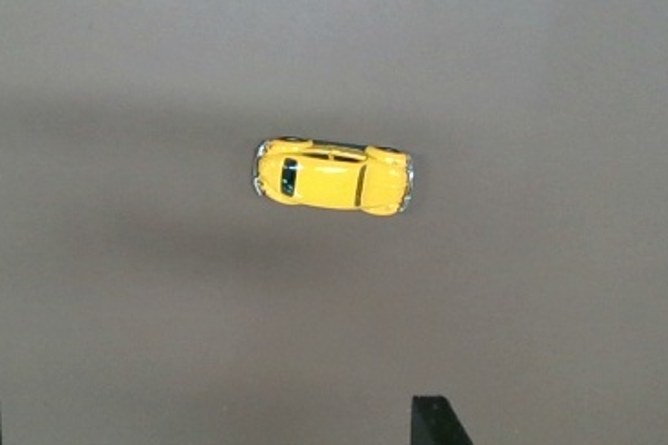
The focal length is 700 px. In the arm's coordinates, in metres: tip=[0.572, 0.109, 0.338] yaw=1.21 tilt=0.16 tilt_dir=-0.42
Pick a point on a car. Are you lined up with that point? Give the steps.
Car: pixel (331, 176)
Spot straight below the gripper: (241, 117)
Gap right in the image ≈ 0.062 m
Gap up in the image ≈ -0.036 m
Image right, in the arm's axes = (cos(yaw), sin(yaw)) = (cos(1.21), sin(1.21)) = (0.353, 0.936)
Image up, in the arm's axes = (-sin(yaw), cos(yaw)) = (-0.936, 0.353)
Move = gap right × image right + gap up × image up = 0.062 × (0.353, 0.936) + (-0.036) × (-0.936, 0.353) = (0.056, 0.045) m
Target = tip + move = (0.572, 0.109) + (0.056, 0.045) = (0.628, 0.154) m
Distance to move = √(0.056² + 0.045²) = 0.072 m
Lined up (within 0.02 m)? 0.072 ≥ 0.02, so no
